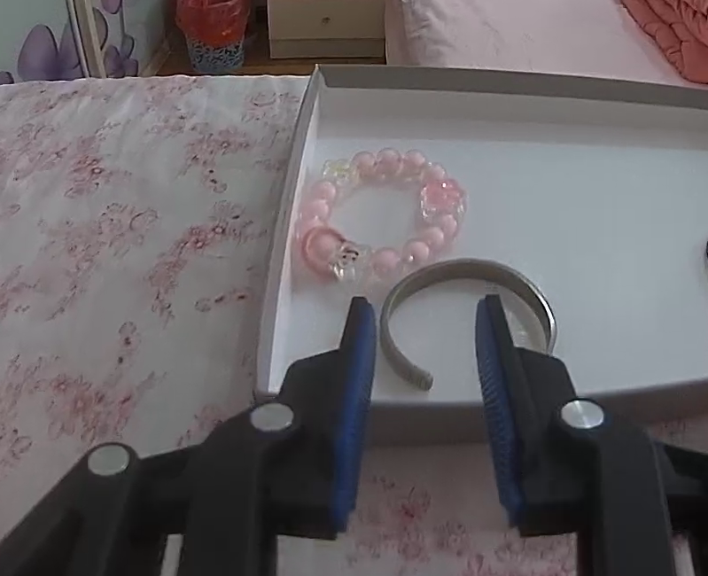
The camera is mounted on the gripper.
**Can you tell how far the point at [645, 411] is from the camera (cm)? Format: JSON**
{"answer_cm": 17}

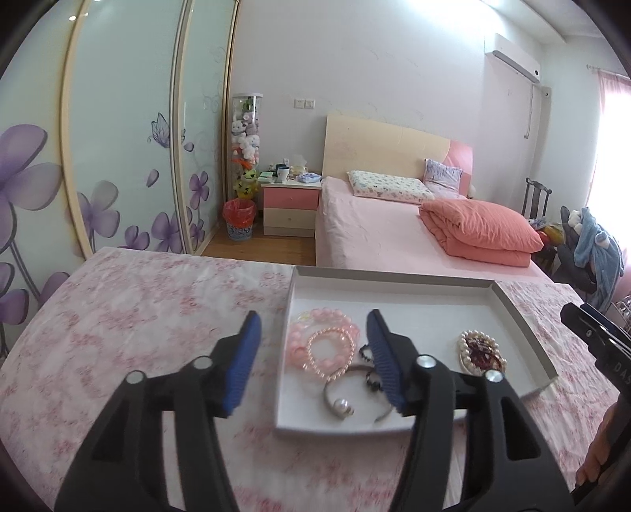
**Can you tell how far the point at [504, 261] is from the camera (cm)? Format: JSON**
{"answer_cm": 104}

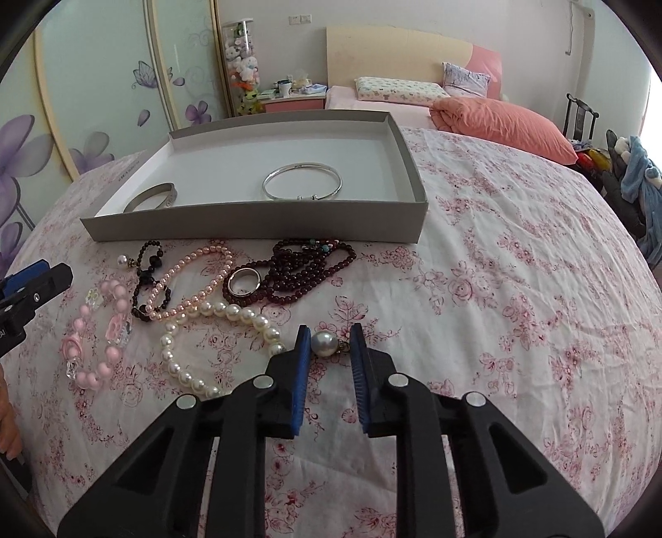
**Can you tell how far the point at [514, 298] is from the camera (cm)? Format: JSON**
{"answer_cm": 14}

